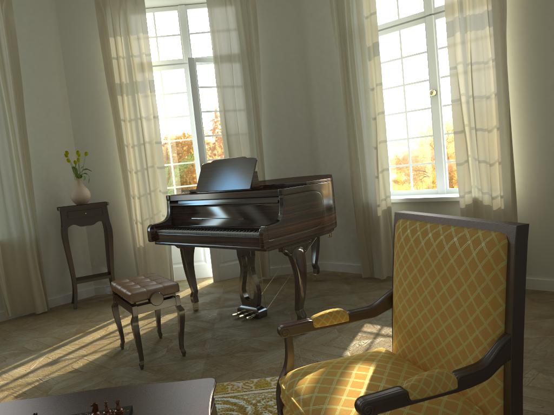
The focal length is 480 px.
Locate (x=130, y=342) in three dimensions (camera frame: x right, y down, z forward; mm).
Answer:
(-1219, 1120, 3982)

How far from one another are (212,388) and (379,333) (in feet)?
6.66

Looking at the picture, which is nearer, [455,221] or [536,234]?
[455,221]

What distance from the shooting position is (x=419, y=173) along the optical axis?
523 centimetres

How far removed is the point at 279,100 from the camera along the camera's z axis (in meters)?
5.71

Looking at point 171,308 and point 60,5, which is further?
point 60,5

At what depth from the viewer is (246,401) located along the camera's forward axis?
275 centimetres

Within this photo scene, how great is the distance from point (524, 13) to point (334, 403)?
3.91m

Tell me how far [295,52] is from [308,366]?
4.55 meters

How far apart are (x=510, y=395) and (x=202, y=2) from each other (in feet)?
18.5

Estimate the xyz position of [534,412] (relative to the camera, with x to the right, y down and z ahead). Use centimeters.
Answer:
(127, 101, 236)

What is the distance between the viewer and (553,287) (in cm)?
417

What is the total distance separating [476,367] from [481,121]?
336 centimetres

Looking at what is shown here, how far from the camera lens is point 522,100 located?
4.16m

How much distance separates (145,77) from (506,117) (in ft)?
12.5

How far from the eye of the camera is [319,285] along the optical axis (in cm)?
518

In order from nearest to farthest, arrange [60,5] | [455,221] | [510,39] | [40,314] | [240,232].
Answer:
1. [455,221]
2. [240,232]
3. [510,39]
4. [40,314]
5. [60,5]

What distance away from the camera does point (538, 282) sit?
4.25 metres

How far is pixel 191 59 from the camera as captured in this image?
5.62 meters

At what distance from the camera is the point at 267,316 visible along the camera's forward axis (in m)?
4.28

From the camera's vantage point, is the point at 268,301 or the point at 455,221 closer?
the point at 455,221

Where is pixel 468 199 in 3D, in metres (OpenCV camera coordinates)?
(1.77, -0.08, 4.44)

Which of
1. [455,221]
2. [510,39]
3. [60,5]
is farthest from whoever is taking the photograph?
[60,5]
